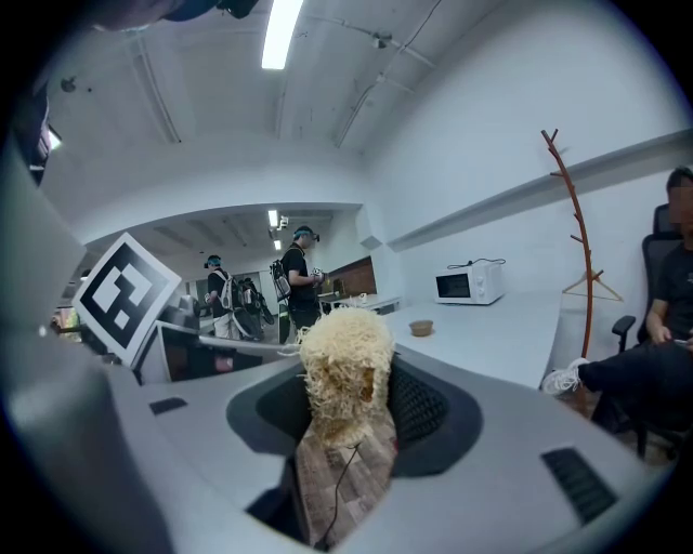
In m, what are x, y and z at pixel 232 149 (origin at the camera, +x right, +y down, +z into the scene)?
(-1.626, -1.727, 1.614)

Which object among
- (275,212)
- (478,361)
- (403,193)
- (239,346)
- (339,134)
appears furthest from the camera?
(275,212)

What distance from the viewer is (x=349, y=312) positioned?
105 mm

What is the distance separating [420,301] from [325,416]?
2.10 metres

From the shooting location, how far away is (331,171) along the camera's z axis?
2.15 metres

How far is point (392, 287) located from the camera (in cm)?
224.1

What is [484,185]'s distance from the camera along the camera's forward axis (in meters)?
0.94

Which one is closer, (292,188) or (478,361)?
(478,361)

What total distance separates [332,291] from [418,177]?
3.50 metres

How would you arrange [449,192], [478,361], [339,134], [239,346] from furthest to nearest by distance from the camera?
1. [339,134]
2. [449,192]
3. [478,361]
4. [239,346]

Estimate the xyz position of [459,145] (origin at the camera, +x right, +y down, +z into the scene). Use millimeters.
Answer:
(920, -1107, 1016)

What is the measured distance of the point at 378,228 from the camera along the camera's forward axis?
2.26m

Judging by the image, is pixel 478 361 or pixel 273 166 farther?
pixel 273 166

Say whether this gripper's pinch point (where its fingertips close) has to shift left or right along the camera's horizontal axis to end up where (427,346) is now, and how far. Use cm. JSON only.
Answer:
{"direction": "right", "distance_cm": 29.6}

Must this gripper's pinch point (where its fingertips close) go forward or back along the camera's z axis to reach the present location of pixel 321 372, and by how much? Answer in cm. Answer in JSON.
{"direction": "back", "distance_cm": 2.1}

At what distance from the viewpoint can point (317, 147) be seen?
2087mm

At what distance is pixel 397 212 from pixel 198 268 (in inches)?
260.13

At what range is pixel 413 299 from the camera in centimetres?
209.7

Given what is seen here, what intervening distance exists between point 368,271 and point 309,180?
193.1 cm

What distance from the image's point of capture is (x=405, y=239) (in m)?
2.07

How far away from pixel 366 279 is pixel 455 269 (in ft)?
7.70

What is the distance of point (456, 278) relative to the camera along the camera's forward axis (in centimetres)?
100.4

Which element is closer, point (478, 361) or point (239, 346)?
point (239, 346)

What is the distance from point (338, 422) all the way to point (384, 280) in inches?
92.25

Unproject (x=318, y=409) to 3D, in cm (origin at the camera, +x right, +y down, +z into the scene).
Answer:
(-2.0, 8.2, 8.3)

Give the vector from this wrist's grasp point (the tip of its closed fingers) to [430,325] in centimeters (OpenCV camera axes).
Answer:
(35.8, 16.6, 56.1)

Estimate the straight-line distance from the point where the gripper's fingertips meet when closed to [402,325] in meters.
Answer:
0.87
